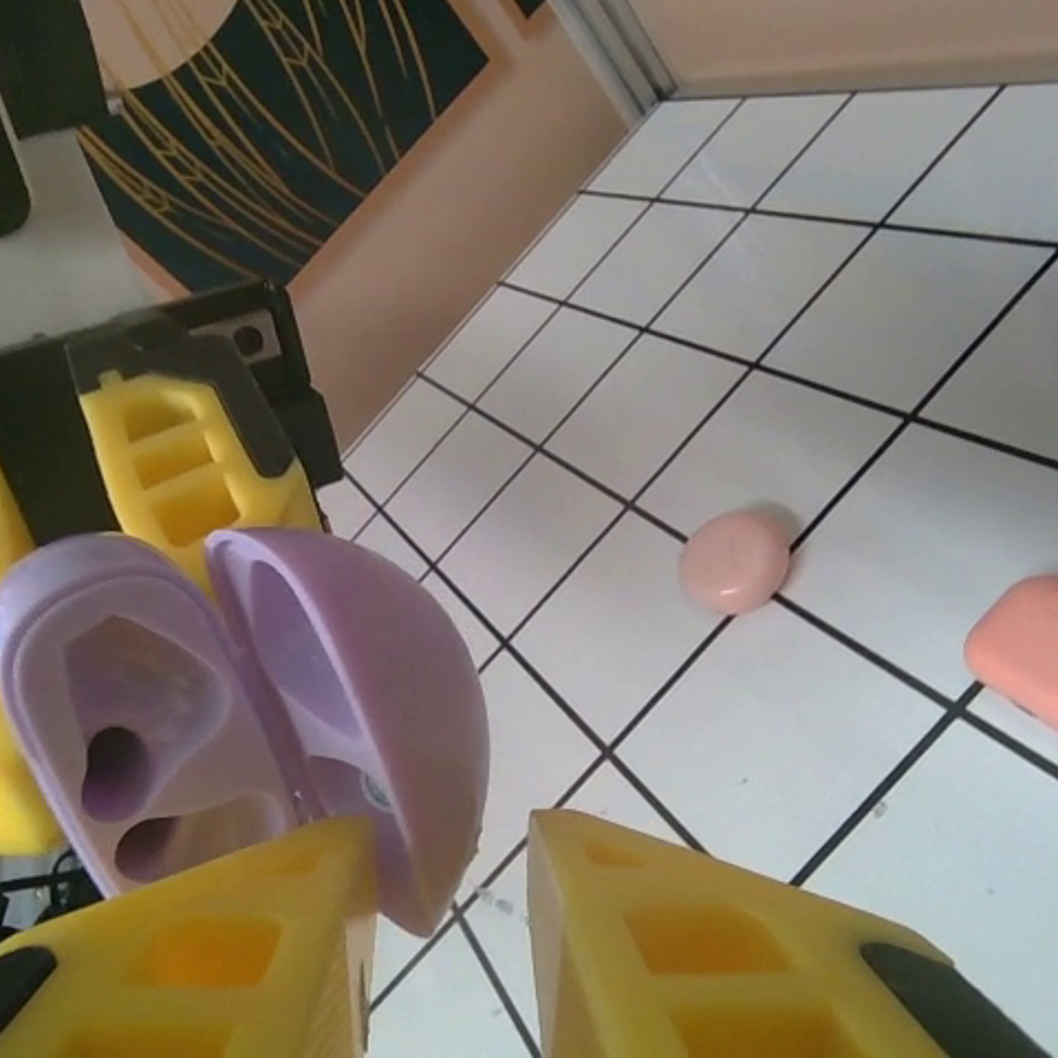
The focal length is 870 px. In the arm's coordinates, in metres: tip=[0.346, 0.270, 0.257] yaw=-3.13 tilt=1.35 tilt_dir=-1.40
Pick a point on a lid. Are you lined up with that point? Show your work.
Lid: pixel (369, 675)
Spot straight below the gripper: (452, 859)
Error right in the image ≈ 0.010 m, ignoring height (the point only appears left of the landing spot because of the viewpoint)
Error up in the image ≈ 0.004 m
Image right, in the arm's axes = (cos(yaw), sin(yaw)) = (cos(-3.13), sin(-3.13)) = (-1.000, -0.012)
Image up, in the arm's axes = (-sin(yaw), cos(yaw)) = (0.012, -1.000)
Move = error right * image right + error up * image up = 0.010 * (-1.000, -0.012) + 0.004 * (0.012, -1.000) = (-0.010, -0.004) m
Goal = tip + move = (0.346, 0.270) + (-0.010, -0.004) = (0.336, 0.266) m
Length of the move = sqrt((-0.010)^2 + (-0.004)^2) = 0.011 m
Lined up (within 0.02 m)? 0.011 < 0.02, so yes
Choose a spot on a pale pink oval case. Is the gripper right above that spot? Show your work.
Pale pink oval case: pixel (737, 558)
Spot straight below the gripper: (452, 859)
Error right in the image ≈ -0.002 m
Error up in the image ≈ 0.228 m
Image right, in the arm's axes = (cos(yaw), sin(yaw)) = (cos(-3.13), sin(-3.13)) = (-1.000, -0.012)
Image up, in the arm's axes = (-sin(yaw), cos(yaw)) = (0.012, -1.000)
Move = error right * image right + error up * image up = -0.002 * (-1.000, -0.012) + 0.228 * (0.012, -1.000) = (0.005, -0.228) m
Goal = tip + move = (0.346, 0.270) + (0.005, -0.228) = (0.351, 0.042) m
Length of the move = sqrt(0.005^2 + (-0.228)^2) = 0.228 m
Lined up (within 0.02 m)? 0.228 >= 0.02, so no
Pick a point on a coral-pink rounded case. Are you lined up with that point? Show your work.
Coral-pink rounded case: pixel (1056, 660)
Spot straight below the gripper: (452, 859)
Error right in the image ≈ 0.079 m
Error up in the image ≈ 0.129 m
Image right, in the arm's axes = (cos(yaw), sin(yaw)) = (cos(-3.13), sin(-3.13)) = (-1.000, -0.012)
Image up, in the arm's axes = (-sin(yaw), cos(yaw)) = (0.012, -1.000)
Move = error right * image right + error up * image up = 0.079 * (-1.000, -0.012) + 0.129 * (0.012, -1.000) = (-0.077, -0.130) m
Goal = tip + move = (0.346, 0.270) + (-0.077, -0.130) = (0.269, 0.140) m
Length of the move = sqrt((-0.077)^2 + (-0.130)^2) = 0.151 m
Lined up (within 0.02 m)? 0.151 >= 0.02, so no
